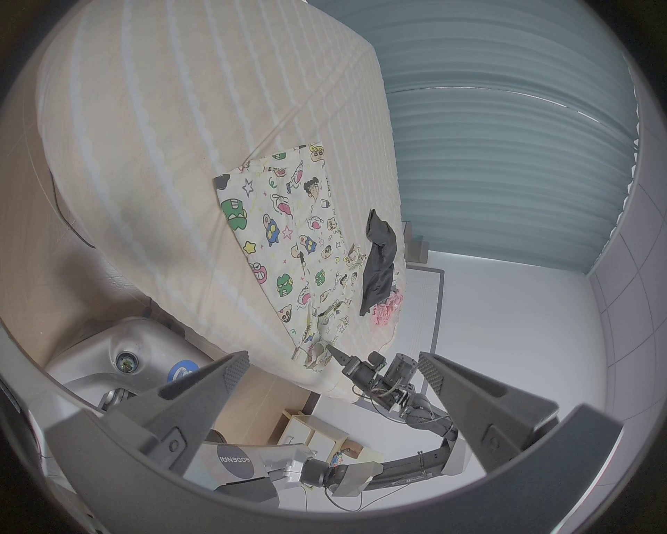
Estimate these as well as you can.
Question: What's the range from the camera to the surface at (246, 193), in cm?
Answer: The camera is 24.7 cm from the surface at (246, 193).

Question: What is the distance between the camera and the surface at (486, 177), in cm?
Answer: The camera is 112.7 cm from the surface at (486, 177).

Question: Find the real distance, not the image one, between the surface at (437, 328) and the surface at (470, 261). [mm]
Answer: I'd say 949 mm.

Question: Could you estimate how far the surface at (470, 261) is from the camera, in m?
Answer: Its depth is about 1.744 m.

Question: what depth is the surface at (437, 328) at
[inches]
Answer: It's about 55.0 in away.

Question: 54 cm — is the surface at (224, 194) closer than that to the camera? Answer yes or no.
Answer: Yes

